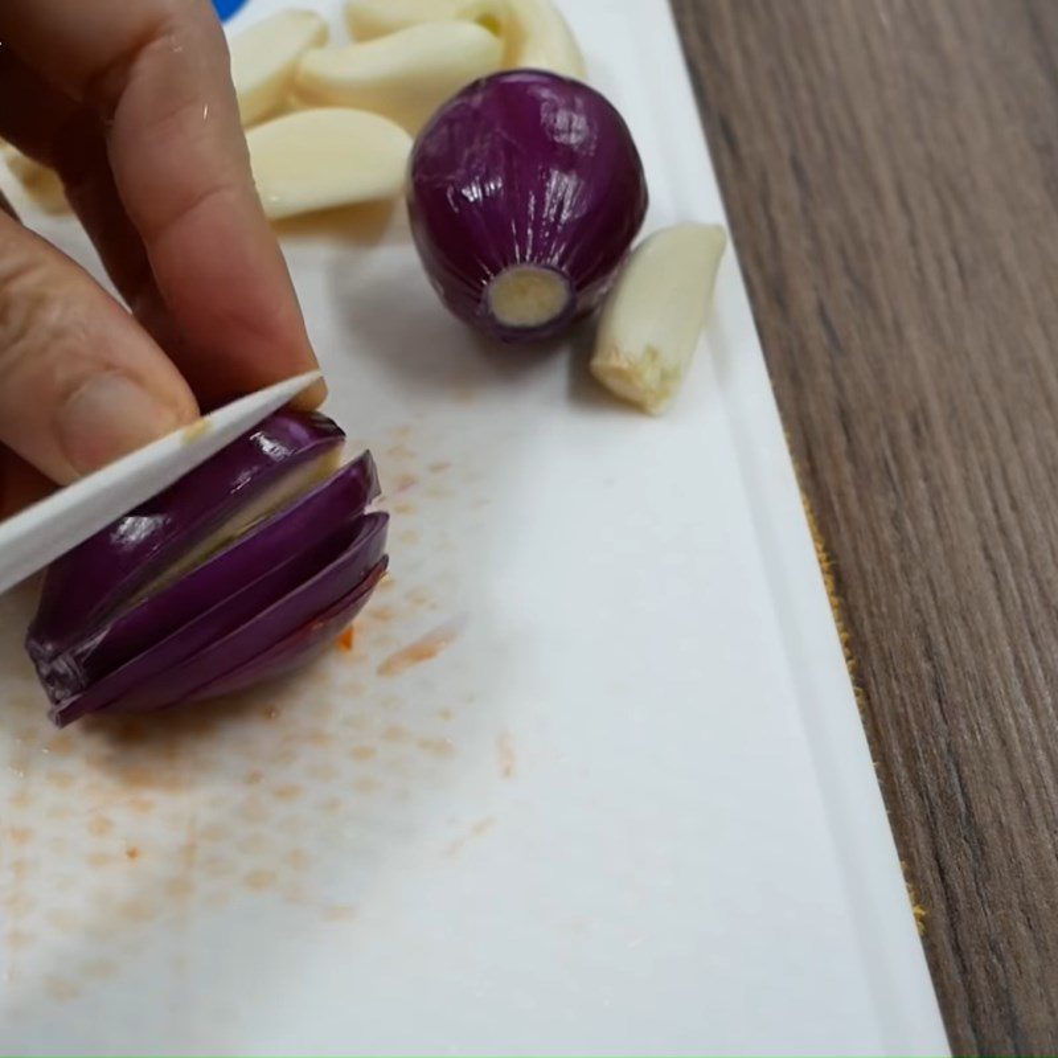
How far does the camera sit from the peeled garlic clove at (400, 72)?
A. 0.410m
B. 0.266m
B. 0.266m

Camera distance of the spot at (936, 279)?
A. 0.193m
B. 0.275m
B. 0.275m

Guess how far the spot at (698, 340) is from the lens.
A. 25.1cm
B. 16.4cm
A. 25.1cm

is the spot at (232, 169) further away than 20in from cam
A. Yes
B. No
B. No

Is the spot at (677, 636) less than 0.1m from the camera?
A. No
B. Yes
A. No

